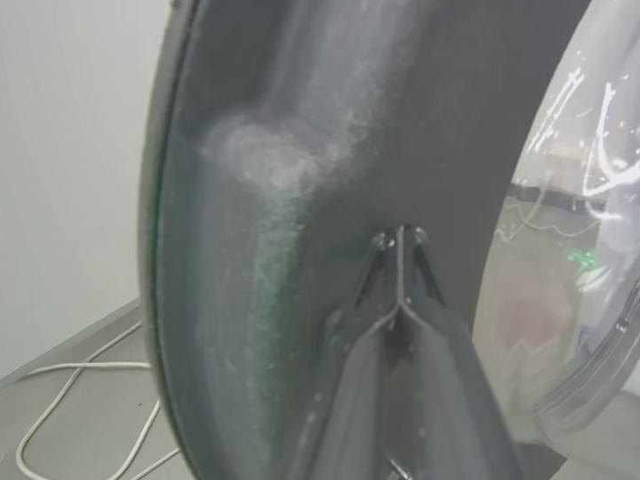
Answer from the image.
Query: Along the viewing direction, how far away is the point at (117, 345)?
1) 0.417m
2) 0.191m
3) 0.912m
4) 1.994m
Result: 3
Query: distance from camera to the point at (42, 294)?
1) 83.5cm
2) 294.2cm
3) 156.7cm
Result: 1
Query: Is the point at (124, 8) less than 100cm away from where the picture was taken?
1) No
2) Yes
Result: 2
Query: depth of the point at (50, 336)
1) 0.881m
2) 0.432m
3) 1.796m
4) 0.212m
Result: 1
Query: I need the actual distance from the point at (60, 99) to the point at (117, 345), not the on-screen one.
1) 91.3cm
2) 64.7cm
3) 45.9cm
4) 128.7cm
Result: 3
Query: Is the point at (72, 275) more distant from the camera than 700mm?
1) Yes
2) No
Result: 1
